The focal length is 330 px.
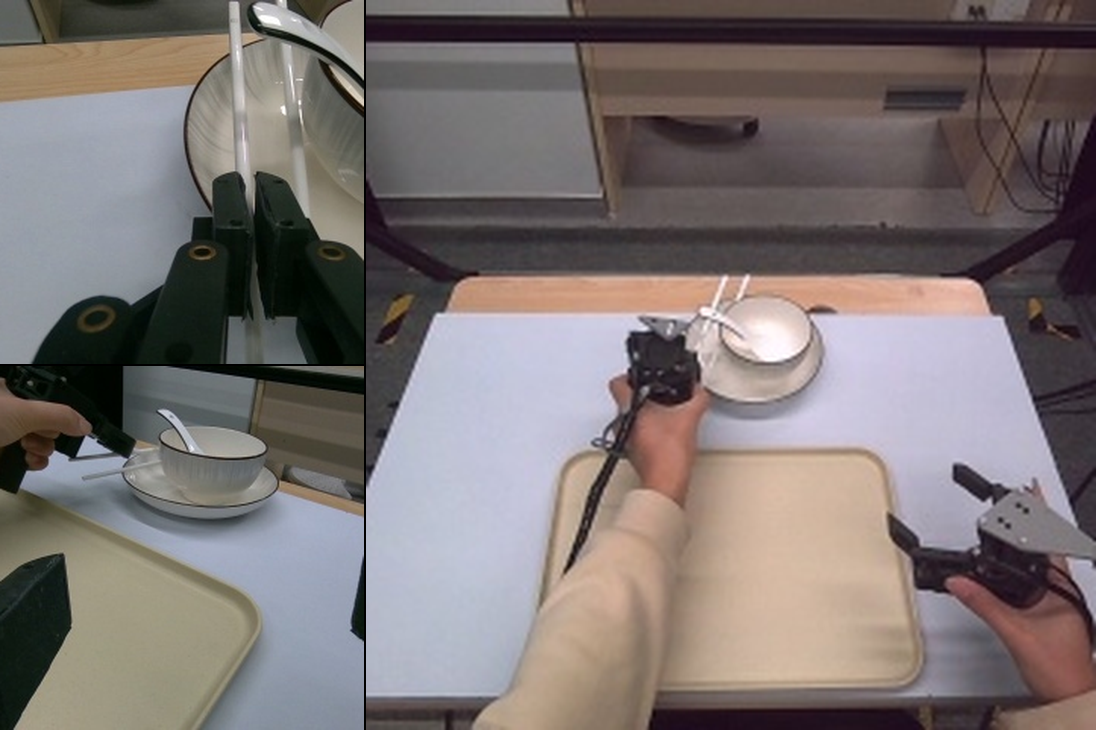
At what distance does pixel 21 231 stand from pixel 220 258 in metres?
0.115

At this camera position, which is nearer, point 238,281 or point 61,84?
point 238,281

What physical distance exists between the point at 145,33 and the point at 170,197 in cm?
134.0

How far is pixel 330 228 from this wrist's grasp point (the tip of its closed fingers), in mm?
59

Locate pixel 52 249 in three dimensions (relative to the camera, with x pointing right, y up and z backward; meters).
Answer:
(-0.056, -0.029, -0.147)

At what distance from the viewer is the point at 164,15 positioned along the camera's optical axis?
1440 mm

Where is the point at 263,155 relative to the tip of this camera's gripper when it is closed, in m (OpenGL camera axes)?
(0.021, 0.020, -0.058)

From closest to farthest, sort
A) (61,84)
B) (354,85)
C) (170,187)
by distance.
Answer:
(354,85)
(170,187)
(61,84)

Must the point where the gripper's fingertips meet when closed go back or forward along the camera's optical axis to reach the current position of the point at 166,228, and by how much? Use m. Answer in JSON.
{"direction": "forward", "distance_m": 0.042}

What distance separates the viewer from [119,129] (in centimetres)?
19.1

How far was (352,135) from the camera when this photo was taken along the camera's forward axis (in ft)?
0.332

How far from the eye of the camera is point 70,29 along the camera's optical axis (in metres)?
1.358

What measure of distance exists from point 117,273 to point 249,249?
0.079 metres

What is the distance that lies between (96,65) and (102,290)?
18.5 centimetres

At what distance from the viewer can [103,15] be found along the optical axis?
1.425 metres

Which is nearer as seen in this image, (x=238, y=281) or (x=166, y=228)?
(x=238, y=281)

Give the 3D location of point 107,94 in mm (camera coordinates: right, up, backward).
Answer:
(-46, 54, -208)

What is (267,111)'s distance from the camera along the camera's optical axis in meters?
0.182

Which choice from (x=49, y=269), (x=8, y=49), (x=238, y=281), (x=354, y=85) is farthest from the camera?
(x=8, y=49)

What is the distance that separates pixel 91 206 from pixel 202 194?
72mm

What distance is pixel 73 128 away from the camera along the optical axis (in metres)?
0.191

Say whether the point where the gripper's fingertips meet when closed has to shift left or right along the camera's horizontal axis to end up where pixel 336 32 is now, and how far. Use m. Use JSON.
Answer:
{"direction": "right", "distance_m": 0.044}

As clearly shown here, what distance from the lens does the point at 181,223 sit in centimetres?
15.4

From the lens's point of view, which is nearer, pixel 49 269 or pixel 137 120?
pixel 49 269

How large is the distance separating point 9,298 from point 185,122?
0.101m

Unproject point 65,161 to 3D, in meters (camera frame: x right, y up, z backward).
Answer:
(-0.060, 0.011, -0.177)

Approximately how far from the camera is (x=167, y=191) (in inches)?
6.50
